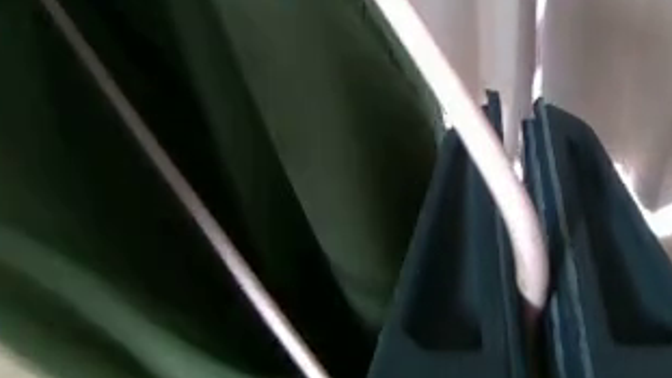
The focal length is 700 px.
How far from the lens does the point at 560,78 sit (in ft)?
3.217

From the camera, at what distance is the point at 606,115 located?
101.0 centimetres

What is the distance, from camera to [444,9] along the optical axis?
0.983 meters

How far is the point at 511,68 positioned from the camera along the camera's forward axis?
103.2 centimetres

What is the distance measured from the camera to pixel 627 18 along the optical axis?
0.828 meters

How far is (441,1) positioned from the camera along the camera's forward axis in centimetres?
97.0

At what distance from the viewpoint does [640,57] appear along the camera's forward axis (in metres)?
0.872

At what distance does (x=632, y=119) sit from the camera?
3.239 ft
